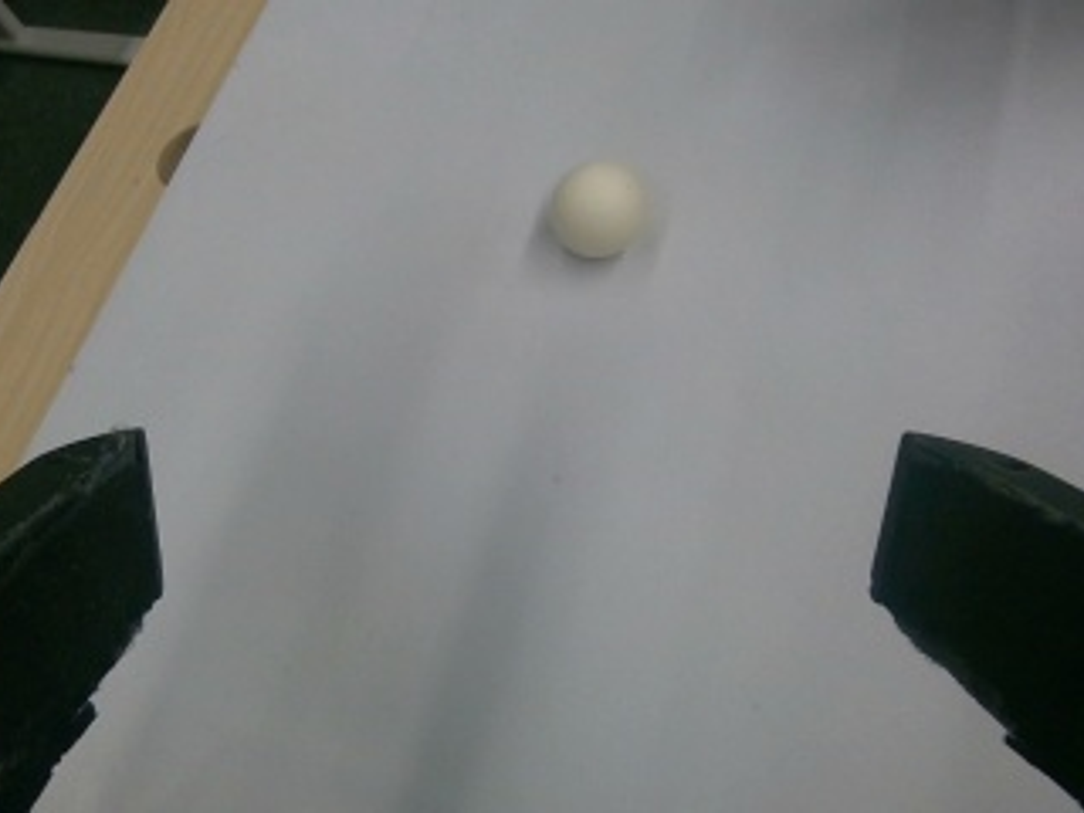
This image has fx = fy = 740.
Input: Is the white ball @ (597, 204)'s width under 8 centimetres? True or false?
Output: true
